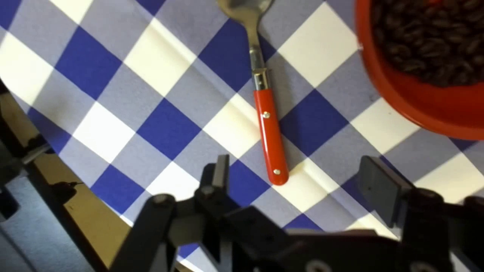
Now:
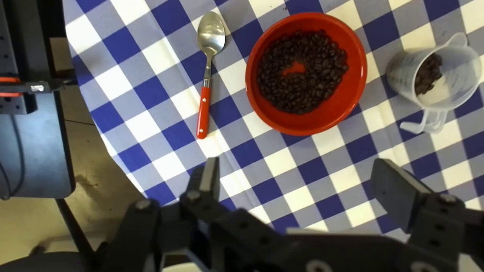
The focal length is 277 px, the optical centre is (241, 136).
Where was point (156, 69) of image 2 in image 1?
[160, 87]
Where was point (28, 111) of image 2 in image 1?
[6, 214]
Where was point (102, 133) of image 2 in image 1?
[121, 215]
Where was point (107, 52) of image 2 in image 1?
[72, 85]
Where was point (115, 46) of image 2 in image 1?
[79, 70]
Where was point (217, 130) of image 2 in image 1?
[307, 160]
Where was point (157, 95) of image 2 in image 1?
[180, 131]
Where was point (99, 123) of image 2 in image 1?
[110, 202]
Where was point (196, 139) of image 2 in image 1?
[272, 185]
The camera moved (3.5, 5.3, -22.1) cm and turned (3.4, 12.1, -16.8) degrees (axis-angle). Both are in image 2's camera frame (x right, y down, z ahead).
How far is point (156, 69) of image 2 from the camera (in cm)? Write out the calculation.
Same point in image 1: (160, 87)
Lens distortion: small
Corrected for the turn = (160, 87) rotated by (-3.4, -12.1, 16.8) degrees = (111, 69)
Shift in x = 111 - 156 = -45 px
Pixels from centre = 111 - 241 = -130 px
Depth = (focal length * move right - pixels from centre * move ahead) / shift = (277 * 3.5 - (-130) * (-22.1)) / (-45) = (969.5 - 2873) / (-45) = -1903.5 / (-45) = 42.3 cm
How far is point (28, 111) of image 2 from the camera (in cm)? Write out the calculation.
Same point in image 1: (6, 214)
Lens distortion: small
Corrected for the turn = (6, 214) rotated by (-3.4, -12.1, 16.8) degrees = (-144, 153)
Shift in x = -144 - 28 = -172 px
Pixels from centre = -144 - 241 = -385 px
Depth = (focal length * move right - pixels from centre * move ahead) / shift = (277 * 3.5 - (-385) * (-22.1)) / (-172) = (969.5 - 8508.5) / (-172) = -7539 / (-172) = 43.8 cm
